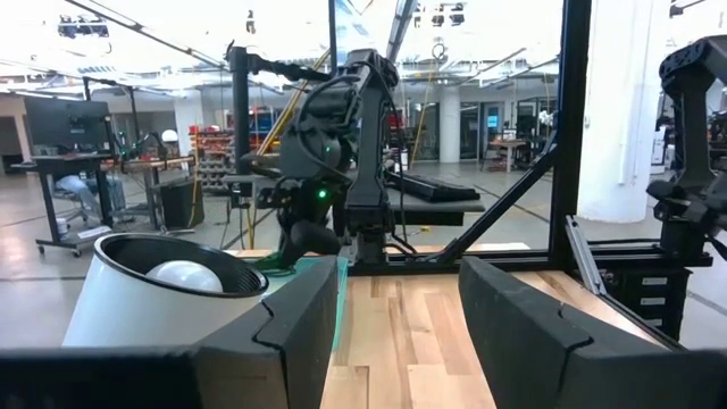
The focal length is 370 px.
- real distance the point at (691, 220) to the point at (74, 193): 3.992 m
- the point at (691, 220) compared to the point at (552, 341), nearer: The point at (552, 341)
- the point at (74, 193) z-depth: 3.149 m
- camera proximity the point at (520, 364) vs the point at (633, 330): The point at (520, 364)
